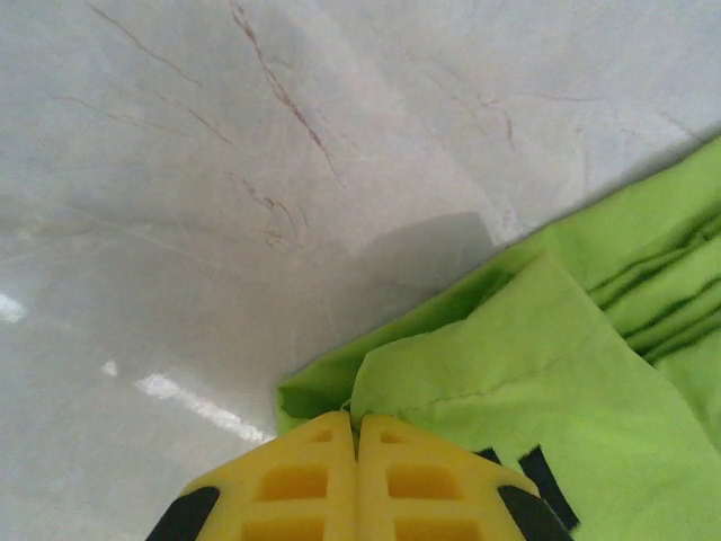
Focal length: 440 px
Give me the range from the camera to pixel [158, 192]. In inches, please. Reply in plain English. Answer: The camera sees pixel [158, 192] at a depth of 3.1 inches.
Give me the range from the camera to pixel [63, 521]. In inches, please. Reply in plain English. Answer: The camera sees pixel [63, 521] at a depth of 3.9 inches.
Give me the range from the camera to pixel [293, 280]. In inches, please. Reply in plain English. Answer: The camera sees pixel [293, 280] at a depth of 3.6 inches.
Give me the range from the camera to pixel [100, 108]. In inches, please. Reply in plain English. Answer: The camera sees pixel [100, 108] at a depth of 2.8 inches.
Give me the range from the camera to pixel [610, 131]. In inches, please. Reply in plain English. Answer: The camera sees pixel [610, 131] at a depth of 3.9 inches.
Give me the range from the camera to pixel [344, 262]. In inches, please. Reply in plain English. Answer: The camera sees pixel [344, 262] at a depth of 3.7 inches.
